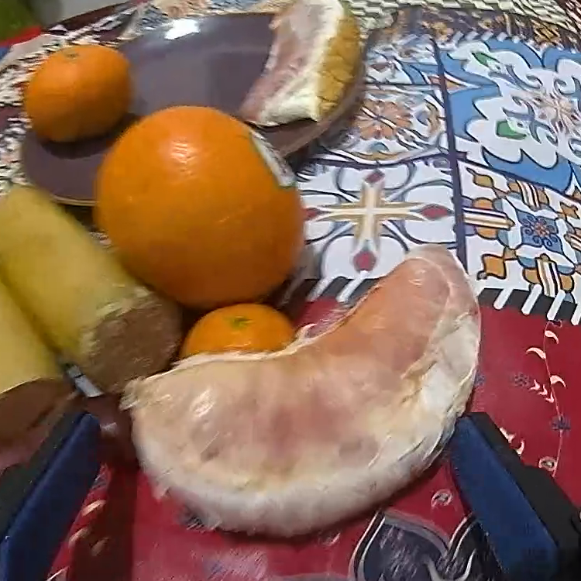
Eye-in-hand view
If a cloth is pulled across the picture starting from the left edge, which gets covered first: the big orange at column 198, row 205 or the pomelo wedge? the big orange
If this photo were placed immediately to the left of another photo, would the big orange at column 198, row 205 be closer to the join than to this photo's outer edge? no
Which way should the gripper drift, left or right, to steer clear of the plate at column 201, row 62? right
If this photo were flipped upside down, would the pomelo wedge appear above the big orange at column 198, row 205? yes
